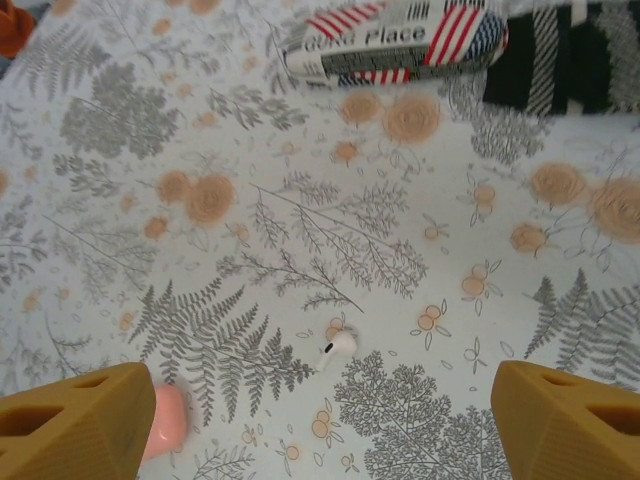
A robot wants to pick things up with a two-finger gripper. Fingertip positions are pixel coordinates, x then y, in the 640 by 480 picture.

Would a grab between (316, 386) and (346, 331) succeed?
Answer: No

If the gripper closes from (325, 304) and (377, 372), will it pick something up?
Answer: No

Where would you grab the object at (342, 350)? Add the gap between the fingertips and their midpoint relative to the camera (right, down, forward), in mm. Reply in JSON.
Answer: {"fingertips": [[320, 325], [347, 376]], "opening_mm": 37, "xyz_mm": [8, 73, 260]}

